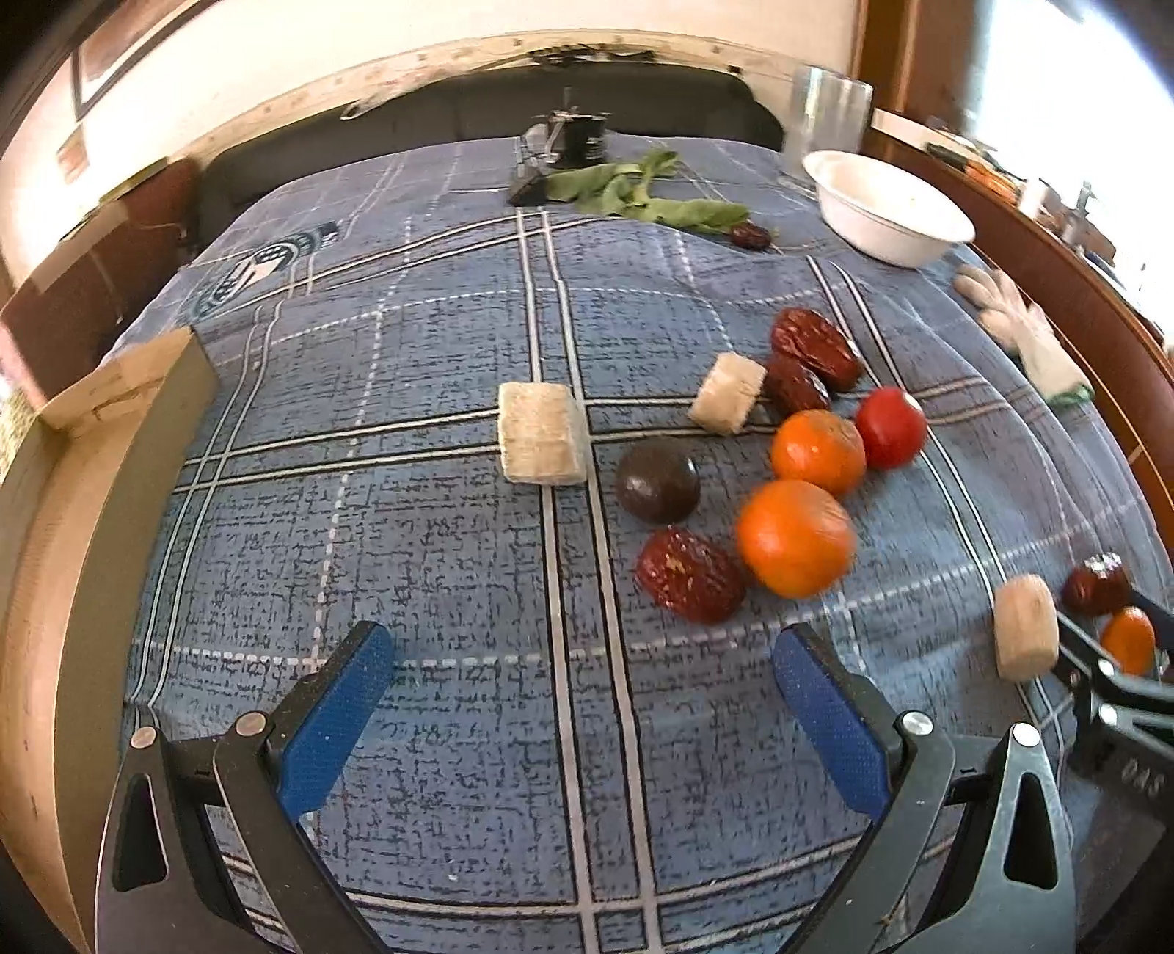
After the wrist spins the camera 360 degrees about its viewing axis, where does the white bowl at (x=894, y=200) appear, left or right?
Right.
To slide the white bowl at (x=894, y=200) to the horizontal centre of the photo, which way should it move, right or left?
Left.
